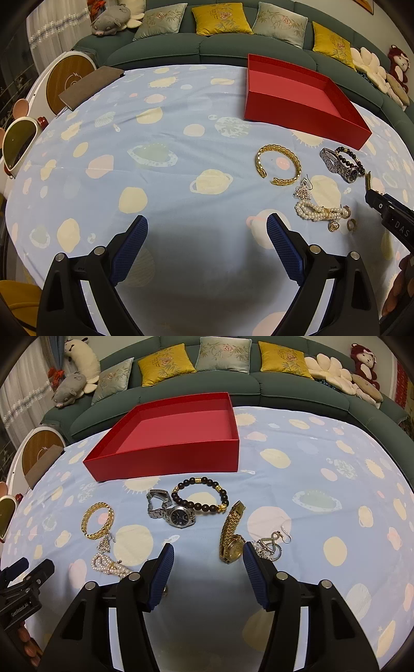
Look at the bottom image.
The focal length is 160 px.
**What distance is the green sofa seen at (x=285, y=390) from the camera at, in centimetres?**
64.9 centimetres

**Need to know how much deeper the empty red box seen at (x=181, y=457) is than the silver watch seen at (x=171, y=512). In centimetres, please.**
3.0 centimetres

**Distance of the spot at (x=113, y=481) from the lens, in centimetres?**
22.5 centimetres

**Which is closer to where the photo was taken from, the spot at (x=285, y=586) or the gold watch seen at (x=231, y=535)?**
the spot at (x=285, y=586)

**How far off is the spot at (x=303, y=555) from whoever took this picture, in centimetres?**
12.9 centimetres

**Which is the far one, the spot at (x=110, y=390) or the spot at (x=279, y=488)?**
the spot at (x=110, y=390)

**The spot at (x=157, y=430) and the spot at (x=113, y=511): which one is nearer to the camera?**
the spot at (x=113, y=511)

